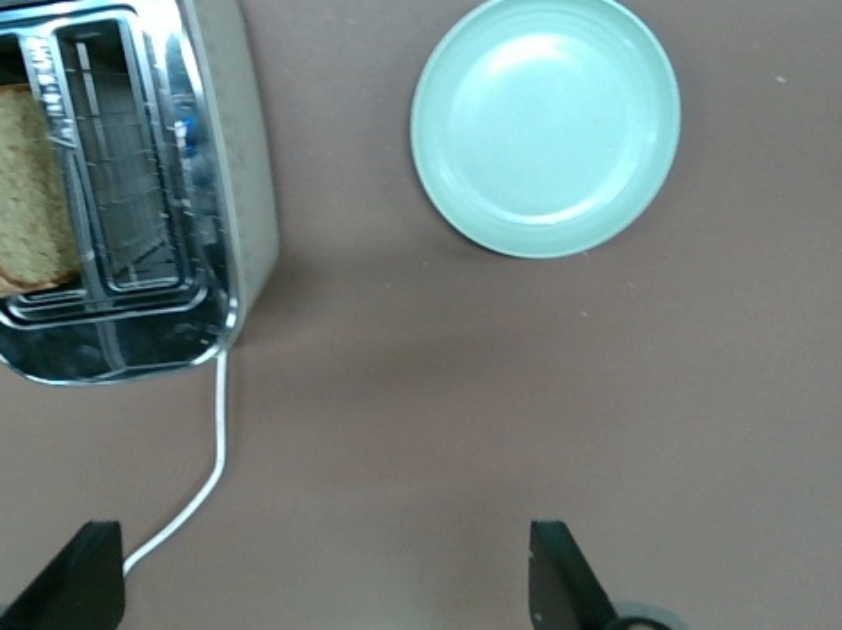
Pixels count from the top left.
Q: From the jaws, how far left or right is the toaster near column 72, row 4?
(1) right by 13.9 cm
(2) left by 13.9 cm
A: 2
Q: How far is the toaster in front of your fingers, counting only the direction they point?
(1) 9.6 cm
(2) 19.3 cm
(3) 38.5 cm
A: 2
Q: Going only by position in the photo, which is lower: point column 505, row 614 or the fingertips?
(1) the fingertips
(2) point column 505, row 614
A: 2
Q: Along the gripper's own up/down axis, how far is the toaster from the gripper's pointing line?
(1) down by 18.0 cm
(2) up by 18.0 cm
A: 2
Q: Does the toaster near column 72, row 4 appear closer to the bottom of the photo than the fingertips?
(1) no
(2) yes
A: 1
